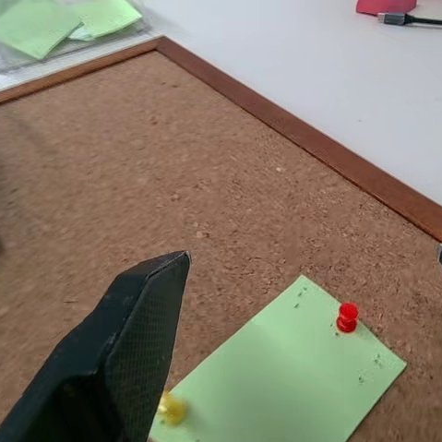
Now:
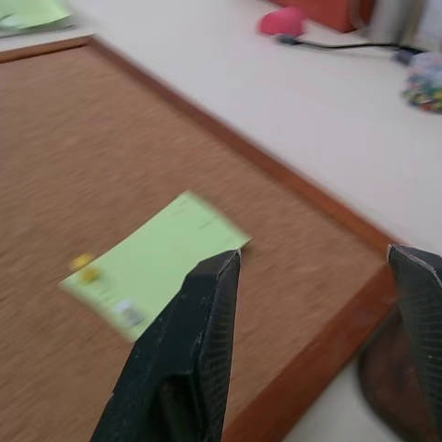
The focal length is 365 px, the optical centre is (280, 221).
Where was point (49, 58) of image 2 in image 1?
[116, 71]
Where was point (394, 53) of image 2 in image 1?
out of view
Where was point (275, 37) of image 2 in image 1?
[380, 17]
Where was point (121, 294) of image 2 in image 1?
out of view
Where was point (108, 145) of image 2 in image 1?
[182, 186]
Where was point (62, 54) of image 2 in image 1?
[130, 64]
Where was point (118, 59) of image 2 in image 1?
[193, 64]
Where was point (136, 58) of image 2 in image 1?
[214, 60]
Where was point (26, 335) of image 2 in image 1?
out of view
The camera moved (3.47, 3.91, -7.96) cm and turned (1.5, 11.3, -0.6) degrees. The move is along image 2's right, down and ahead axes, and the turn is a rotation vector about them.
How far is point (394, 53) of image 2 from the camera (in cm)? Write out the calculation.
Same point in image 1: out of view, so can't triangulate
Estimated depth ≈ 47.2 cm
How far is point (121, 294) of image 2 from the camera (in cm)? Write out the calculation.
Same point in image 1: out of view, so can't triangulate
Estimated depth ≈ 17.6 cm
